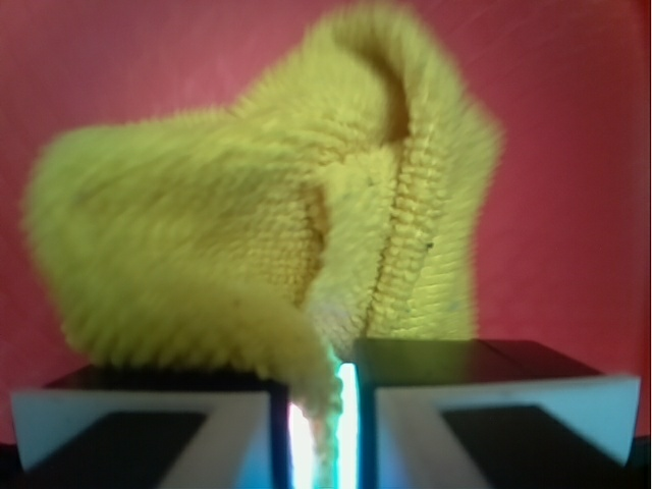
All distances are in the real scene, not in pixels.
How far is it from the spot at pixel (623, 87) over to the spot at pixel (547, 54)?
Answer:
0.032 meters.
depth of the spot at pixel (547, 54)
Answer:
0.090 meters.
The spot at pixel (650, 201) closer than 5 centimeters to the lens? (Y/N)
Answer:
N.
